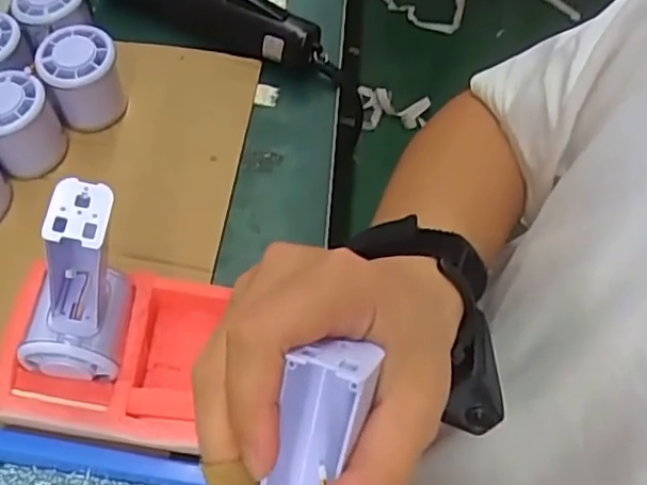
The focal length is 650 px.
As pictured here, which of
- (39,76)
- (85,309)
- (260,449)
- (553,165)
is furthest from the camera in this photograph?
(39,76)

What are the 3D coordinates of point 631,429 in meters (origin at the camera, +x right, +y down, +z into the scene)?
(0.121, 0.075, 0.290)

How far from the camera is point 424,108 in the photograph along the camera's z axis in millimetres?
1484

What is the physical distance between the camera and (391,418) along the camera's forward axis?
217 mm

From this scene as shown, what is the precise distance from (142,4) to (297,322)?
0.420 metres

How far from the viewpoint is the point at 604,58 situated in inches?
13.46

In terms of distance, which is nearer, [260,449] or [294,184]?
[260,449]

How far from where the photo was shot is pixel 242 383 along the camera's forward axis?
0.634 ft

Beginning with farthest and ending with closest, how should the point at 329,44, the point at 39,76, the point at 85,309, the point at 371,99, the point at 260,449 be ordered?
the point at 371,99 → the point at 329,44 → the point at 39,76 → the point at 85,309 → the point at 260,449

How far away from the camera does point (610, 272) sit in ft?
0.988

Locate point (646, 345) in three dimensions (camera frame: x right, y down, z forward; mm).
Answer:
(123, 40, 281)

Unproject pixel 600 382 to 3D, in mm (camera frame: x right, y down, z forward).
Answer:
(114, 59, 302)

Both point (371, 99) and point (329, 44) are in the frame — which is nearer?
point (329, 44)

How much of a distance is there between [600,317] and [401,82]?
1.258m

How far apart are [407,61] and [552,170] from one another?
1184 millimetres

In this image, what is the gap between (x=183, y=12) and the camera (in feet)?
1.739

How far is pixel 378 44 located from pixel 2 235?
120.9cm

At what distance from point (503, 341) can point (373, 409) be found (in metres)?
0.177

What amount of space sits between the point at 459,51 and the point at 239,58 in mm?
1220

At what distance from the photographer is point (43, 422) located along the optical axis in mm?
350

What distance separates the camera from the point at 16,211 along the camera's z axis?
443 millimetres

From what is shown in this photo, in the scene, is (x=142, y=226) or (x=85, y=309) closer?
(x=85, y=309)

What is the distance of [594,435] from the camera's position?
0.309 metres
